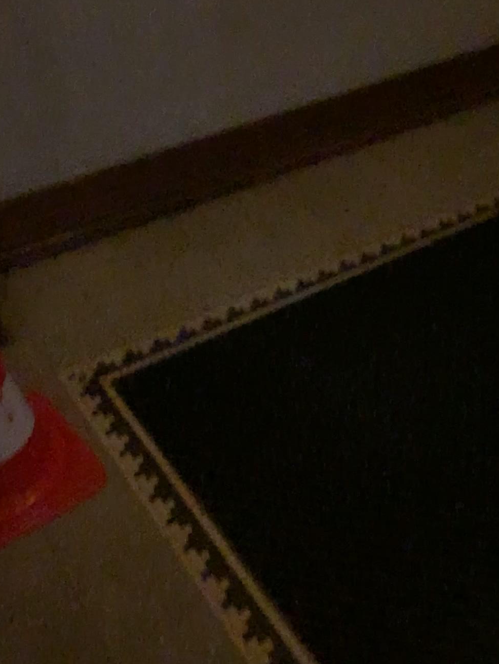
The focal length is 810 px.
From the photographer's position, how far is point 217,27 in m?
2.51

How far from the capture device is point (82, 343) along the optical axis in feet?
7.32

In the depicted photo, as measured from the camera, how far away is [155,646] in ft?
5.05

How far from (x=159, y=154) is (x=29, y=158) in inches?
16.9

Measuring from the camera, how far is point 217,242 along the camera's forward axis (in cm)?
260

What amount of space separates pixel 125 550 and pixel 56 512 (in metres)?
0.20

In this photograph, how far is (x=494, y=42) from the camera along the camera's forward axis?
10.4 feet

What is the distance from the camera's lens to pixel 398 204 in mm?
2711

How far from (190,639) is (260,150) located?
5.80ft

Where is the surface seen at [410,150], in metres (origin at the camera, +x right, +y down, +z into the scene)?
(0.60, -0.67, 2.98)

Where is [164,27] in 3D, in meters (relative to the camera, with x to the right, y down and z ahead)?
(-0.25, -0.91, 2.41)

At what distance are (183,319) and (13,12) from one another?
0.93m

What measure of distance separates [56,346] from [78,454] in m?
0.41

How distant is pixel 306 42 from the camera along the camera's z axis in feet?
8.92

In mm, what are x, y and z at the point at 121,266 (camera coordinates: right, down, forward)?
(-395, -204, 2527)

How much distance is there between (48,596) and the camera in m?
1.63

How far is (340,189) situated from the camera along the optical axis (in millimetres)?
2799
